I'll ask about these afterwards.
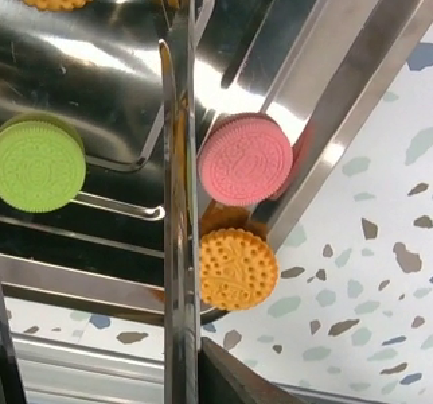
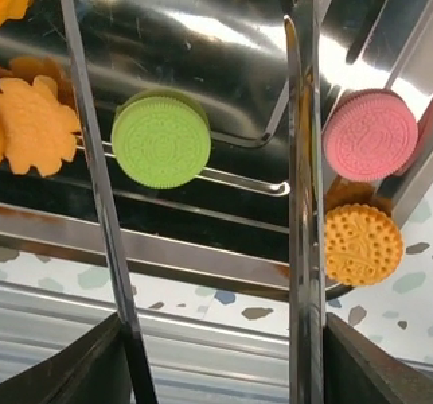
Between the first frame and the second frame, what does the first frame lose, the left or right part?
left

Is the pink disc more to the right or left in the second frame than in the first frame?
right

